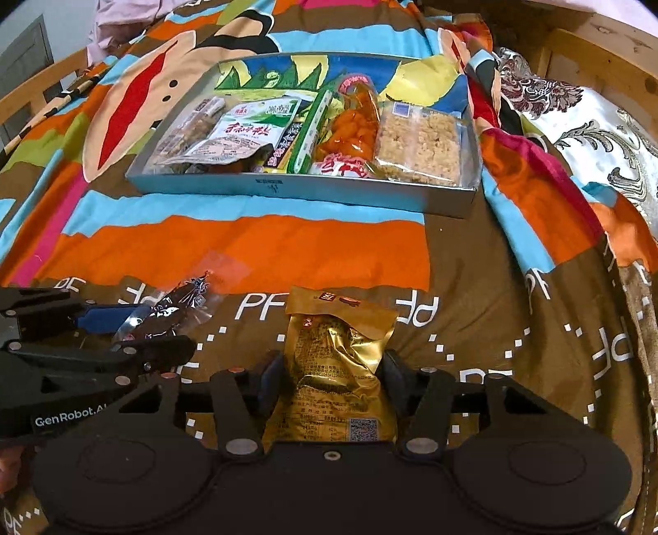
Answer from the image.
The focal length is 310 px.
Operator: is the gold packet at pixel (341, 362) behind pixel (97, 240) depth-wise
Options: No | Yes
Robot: No
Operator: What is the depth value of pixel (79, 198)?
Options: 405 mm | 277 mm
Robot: 277 mm
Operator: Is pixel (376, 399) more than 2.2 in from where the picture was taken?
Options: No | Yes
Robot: Yes
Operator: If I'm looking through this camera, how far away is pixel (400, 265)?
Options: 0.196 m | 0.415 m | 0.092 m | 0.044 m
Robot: 0.196 m
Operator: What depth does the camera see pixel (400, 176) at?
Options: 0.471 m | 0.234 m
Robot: 0.234 m
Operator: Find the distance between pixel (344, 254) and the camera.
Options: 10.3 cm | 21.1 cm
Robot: 21.1 cm
